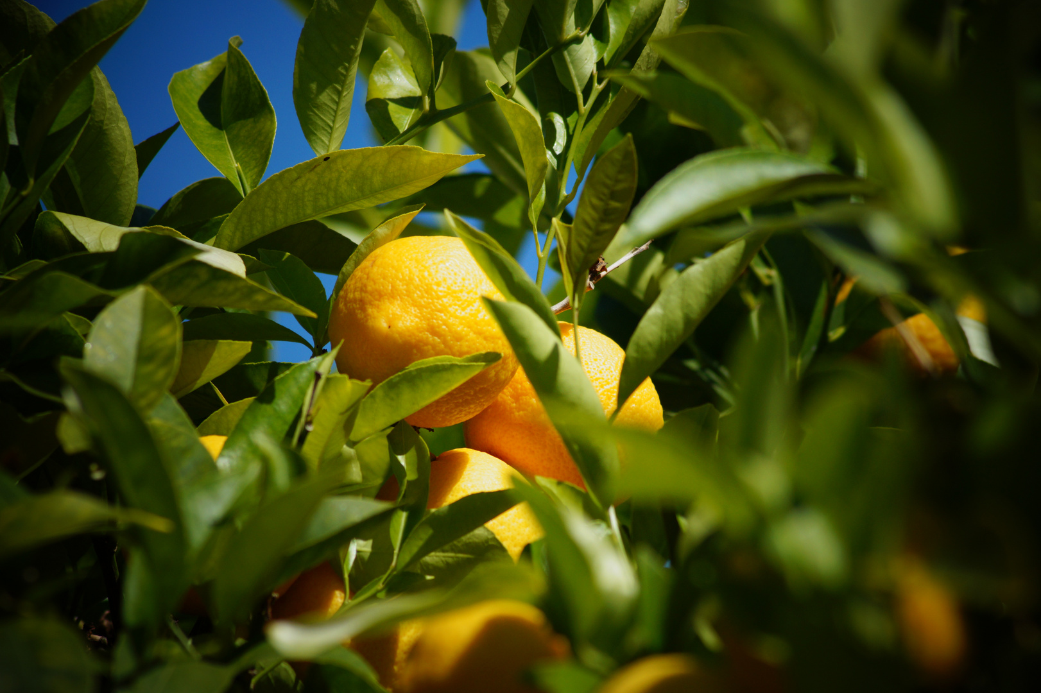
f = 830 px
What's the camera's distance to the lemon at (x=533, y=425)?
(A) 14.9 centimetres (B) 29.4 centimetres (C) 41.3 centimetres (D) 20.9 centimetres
(B)
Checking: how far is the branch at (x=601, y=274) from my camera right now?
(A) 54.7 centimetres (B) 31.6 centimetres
(B)
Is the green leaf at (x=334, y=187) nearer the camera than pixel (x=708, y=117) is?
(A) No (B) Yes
(A)
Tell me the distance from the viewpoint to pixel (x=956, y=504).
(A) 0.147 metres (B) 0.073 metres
(A)
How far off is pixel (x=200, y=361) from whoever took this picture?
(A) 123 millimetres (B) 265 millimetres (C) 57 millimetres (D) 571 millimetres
(B)
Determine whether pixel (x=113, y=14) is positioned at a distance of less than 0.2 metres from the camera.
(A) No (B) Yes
(A)
